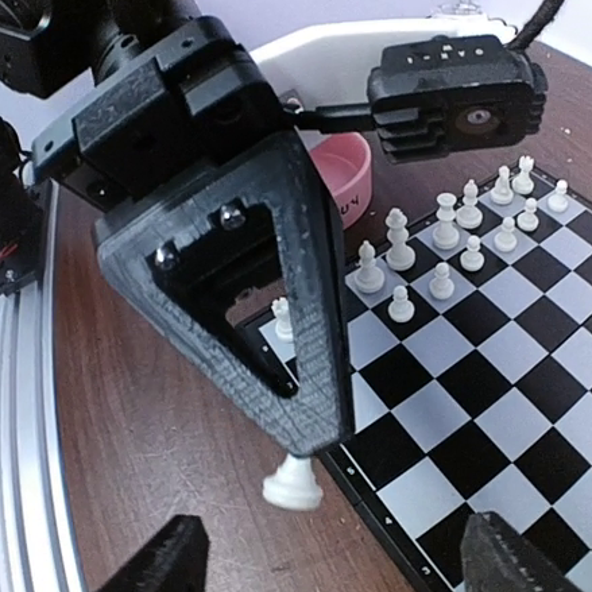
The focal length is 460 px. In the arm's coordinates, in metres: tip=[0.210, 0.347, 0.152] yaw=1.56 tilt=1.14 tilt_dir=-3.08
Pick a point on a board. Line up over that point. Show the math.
Board: at (568, 398)
Going straight down, the gripper lands at: (378, 588)
Gap right in the image ≈ 0.113 m
Gap up in the image ≈ 0.086 m
Image right, in the arm's axes = (cos(yaw), sin(yaw)) = (cos(1.56), sin(1.56)) = (0.011, 1.000)
Image up, in the arm's axes = (-sin(yaw), cos(yaw)) = (-1.000, 0.011)
Move = gap right · image right + gap up · image up = 0.113 · (0.011, 1.000) + 0.086 · (-1.000, 0.011) = (-0.085, 0.114) m
Goal = tip + move = (0.210, 0.347) + (-0.085, 0.114) = (0.125, 0.461) m
Length of the move = √((-0.085)² + 0.114²) = 0.142 m
Already lined up (within 0.02 m)? 0.142 ≥ 0.02, so no
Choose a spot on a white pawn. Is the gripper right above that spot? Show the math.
White pawn: at (469, 216)
Going straight down, the gripper lands at: (378, 588)
Gap right in the image ≈ 0.085 m
Gap up in the image ≈ 0.229 m
Image right, in the arm's axes = (cos(yaw), sin(yaw)) = (cos(1.56), sin(1.56)) = (0.011, 1.000)
Image up, in the arm's axes = (-sin(yaw), cos(yaw)) = (-1.000, 0.011)
Move = gap right · image right + gap up · image up = 0.085 · (0.011, 1.000) + 0.229 · (-1.000, 0.011) = (-0.228, 0.088) m
Goal = tip + move = (0.210, 0.347) + (-0.228, 0.088) = (-0.018, 0.435) m
Length of the move = √((-0.228)² + 0.088²) = 0.244 m
Lined up (within 0.02 m)? 0.244 ≥ 0.02, so no
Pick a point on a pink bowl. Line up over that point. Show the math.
Pink bowl: at (343, 158)
Going straight down, the gripper lands at: (378, 588)
Gap right in the image ≈ -0.005 m
Gap up in the image ≈ 0.336 m
Image right, in the arm's axes = (cos(yaw), sin(yaw)) = (cos(1.56), sin(1.56)) = (0.011, 1.000)
Image up, in the arm's axes = (-sin(yaw), cos(yaw)) = (-1.000, 0.011)
Move = gap right · image right + gap up · image up = -0.005 · (0.011, 1.000) + 0.336 · (-1.000, 0.011) = (-0.336, -0.001) m
Goal = tip + move = (0.210, 0.347) + (-0.336, -0.001) = (-0.126, 0.346) m
Length of the move = √((-0.336)² + (-0.001)²) = 0.336 m
Already lined up (within 0.02 m)? 0.336 ≥ 0.02, so no
